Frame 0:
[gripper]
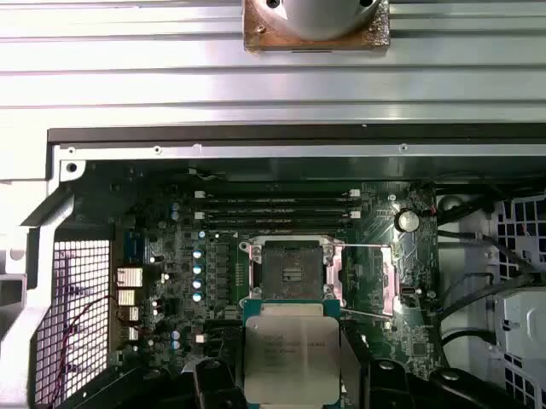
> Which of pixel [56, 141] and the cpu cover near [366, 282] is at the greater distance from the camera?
The cpu cover near [366, 282]
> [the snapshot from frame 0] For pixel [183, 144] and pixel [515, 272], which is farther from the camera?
Pixel [515, 272]
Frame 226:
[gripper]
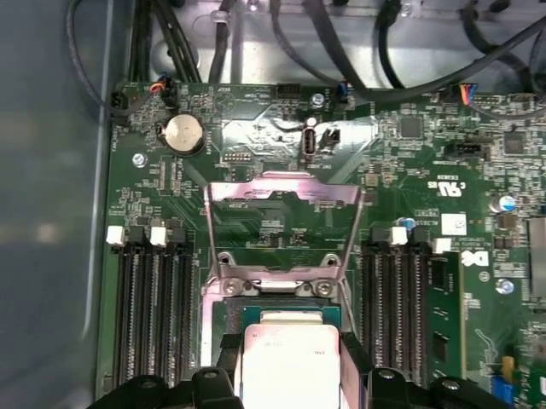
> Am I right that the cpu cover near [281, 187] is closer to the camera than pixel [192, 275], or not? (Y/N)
Y
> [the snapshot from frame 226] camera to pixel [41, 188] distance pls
12.9 centimetres
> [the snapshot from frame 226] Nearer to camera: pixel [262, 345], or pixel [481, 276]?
Pixel [262, 345]
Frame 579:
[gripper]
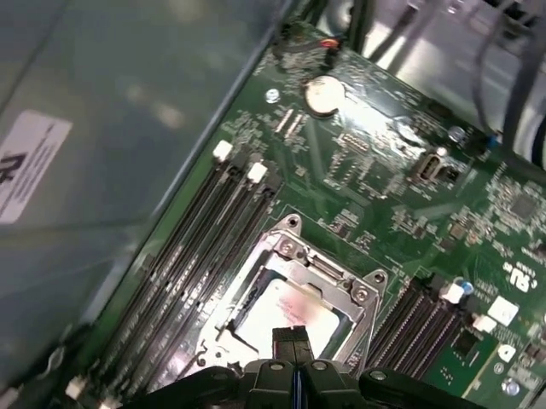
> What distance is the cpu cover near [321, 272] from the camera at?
18.0 centimetres
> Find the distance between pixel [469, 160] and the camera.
18.1 centimetres
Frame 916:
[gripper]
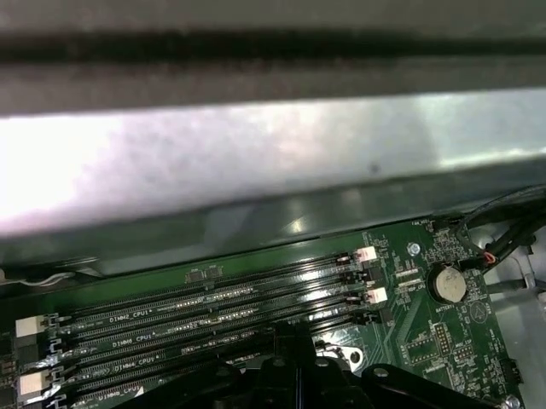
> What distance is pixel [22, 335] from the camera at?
12.5 centimetres
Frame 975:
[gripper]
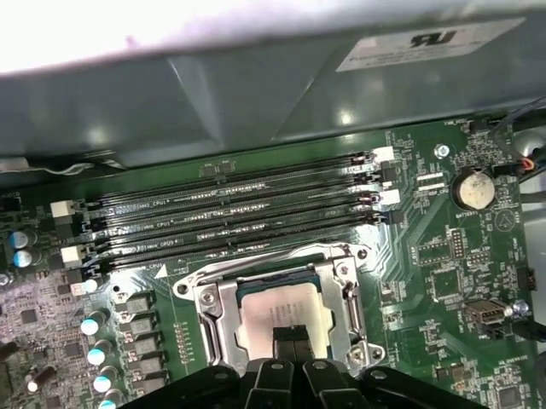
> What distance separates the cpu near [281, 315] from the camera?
16.7 centimetres
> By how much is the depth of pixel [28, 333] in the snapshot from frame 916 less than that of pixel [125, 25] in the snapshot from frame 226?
7.1 centimetres
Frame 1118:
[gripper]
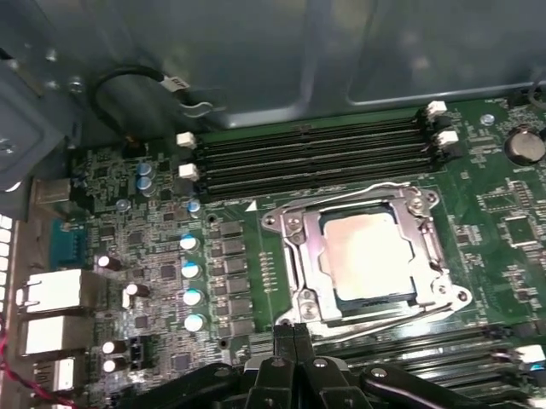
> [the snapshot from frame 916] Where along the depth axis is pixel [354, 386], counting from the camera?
9.4 centimetres
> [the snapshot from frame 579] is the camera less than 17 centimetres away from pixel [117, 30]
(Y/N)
Y
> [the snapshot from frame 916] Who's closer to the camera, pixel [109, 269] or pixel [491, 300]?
Pixel [109, 269]
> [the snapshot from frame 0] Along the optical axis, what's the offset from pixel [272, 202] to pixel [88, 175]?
-12.0 centimetres
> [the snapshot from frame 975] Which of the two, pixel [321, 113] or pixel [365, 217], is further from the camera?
Pixel [365, 217]
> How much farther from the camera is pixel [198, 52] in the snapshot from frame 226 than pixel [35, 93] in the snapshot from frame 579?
13.4 centimetres
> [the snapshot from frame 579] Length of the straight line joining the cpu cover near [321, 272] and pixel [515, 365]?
11.8 centimetres
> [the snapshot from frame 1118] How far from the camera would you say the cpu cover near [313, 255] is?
17.7 centimetres
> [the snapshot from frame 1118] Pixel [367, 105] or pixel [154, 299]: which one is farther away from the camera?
Pixel [367, 105]
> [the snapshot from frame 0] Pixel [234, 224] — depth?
33.4 centimetres
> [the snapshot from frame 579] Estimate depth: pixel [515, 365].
18.2 centimetres
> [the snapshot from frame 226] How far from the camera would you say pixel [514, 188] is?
18.3 centimetres
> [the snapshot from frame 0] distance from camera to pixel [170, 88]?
36.1 centimetres
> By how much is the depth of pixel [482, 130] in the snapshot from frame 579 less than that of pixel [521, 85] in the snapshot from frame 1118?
3.1 centimetres
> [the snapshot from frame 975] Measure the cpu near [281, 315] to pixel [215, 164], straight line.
8.1 centimetres
